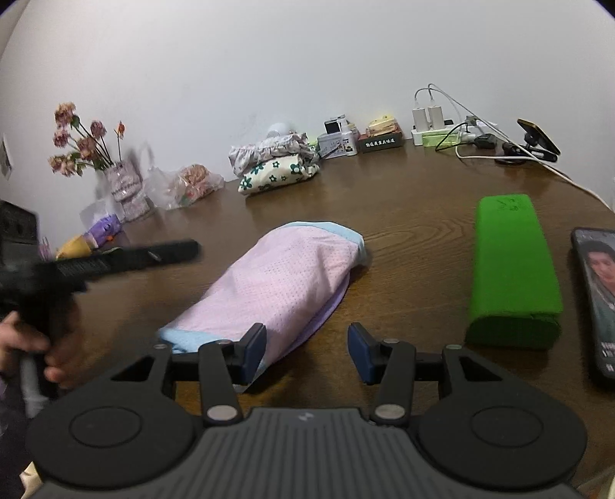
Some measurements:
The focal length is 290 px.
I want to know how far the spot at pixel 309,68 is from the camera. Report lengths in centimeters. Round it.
I'd say 66 centimeters.
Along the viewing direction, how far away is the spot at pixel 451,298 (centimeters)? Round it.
19 centimeters, roughly.
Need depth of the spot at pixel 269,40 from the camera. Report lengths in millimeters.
That's 633 millimeters.
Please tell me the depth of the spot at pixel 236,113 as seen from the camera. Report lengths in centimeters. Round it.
78 centimeters from the camera.
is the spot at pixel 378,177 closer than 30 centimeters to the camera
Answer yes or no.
No
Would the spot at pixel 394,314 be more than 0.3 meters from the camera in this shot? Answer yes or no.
No
